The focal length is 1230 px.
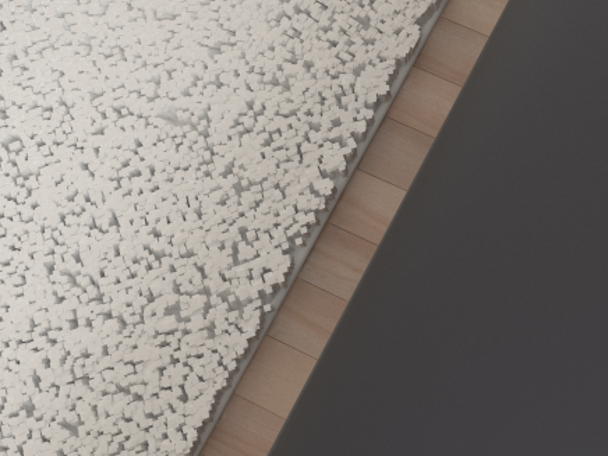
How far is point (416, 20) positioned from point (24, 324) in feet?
2.18

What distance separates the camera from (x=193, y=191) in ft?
5.50

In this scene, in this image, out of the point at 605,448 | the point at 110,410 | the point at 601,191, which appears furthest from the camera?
the point at 110,410

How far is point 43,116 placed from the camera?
1.75m

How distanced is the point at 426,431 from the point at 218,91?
2.51 ft

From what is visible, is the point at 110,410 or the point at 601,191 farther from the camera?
the point at 110,410

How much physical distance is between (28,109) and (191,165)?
25 centimetres

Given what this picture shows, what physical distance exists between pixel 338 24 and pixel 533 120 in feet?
2.01

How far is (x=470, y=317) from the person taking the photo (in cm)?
111

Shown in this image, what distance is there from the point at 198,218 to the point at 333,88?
25 centimetres

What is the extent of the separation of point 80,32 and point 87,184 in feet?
0.78

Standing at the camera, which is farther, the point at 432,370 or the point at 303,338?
the point at 303,338

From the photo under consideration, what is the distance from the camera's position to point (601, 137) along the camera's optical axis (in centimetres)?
114

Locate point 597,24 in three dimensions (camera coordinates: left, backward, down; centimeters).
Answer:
(-29, -118, -20)

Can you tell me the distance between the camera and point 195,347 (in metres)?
1.61

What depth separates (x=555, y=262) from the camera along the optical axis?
1110 millimetres

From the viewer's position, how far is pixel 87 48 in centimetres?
179

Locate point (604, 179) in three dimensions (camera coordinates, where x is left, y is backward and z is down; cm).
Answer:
(-28, -113, -5)

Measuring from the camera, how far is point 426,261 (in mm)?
1137

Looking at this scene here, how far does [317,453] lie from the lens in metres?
1.10

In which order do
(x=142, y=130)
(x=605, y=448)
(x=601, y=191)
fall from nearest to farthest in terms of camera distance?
(x=605, y=448), (x=601, y=191), (x=142, y=130)

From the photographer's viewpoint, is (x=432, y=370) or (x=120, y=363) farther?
(x=120, y=363)

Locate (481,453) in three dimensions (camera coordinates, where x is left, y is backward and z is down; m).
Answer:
(-0.16, -1.07, 0.20)
